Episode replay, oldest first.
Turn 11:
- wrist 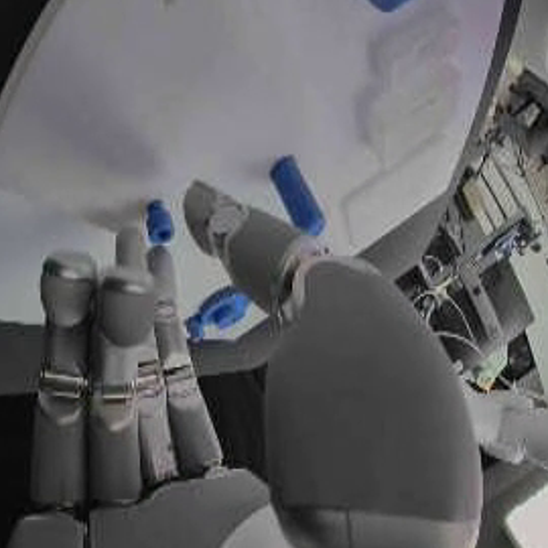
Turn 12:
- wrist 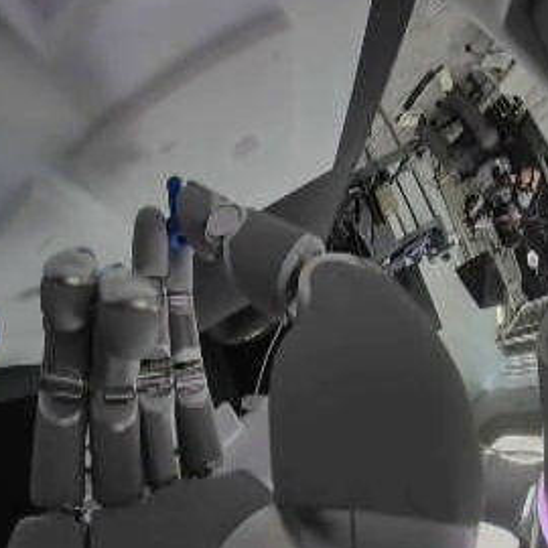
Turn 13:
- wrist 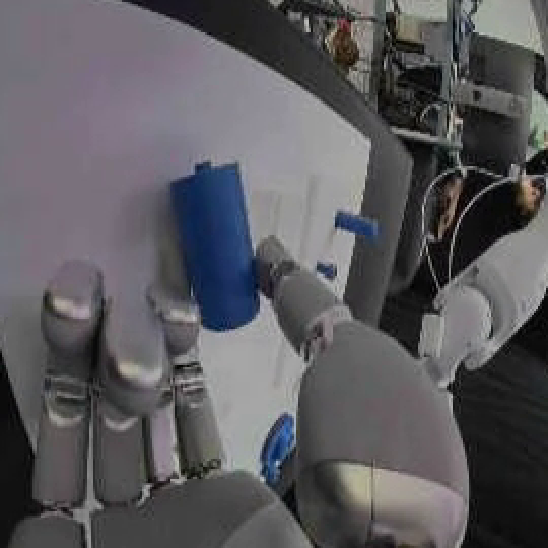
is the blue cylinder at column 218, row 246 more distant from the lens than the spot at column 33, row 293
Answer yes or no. Yes
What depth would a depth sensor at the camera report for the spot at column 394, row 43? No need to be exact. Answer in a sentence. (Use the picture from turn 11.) The camera sees the spot at column 394, row 43 at a depth of 13 centimeters.
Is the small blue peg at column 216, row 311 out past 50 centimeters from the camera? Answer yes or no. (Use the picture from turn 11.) No
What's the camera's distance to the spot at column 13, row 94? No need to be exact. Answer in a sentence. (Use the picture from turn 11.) The picture puts the spot at column 13, row 94 at a depth of 6 centimeters.
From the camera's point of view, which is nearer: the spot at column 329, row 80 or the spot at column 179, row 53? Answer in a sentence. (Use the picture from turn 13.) Measured from the camera, the closer of the spot at column 329, row 80 and the spot at column 179, row 53 is the spot at column 179, row 53.
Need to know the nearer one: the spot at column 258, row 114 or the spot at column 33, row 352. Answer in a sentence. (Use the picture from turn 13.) When the spot at column 258, row 114 and the spot at column 33, row 352 are compared by distance to the camera, the closer is the spot at column 33, row 352.
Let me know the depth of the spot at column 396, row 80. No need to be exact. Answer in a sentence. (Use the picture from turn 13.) The spot at column 396, row 80 lies at roughly 128 centimeters from the camera.
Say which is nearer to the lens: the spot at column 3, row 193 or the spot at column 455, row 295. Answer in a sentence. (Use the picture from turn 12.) In the depth comparison of the spot at column 3, row 193 and the spot at column 455, row 295, the closer one is the spot at column 3, row 193.
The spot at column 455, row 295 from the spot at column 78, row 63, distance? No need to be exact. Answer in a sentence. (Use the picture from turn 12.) As the crow flies, the spot at column 455, row 295 to the spot at column 78, row 63 is 345 centimeters.
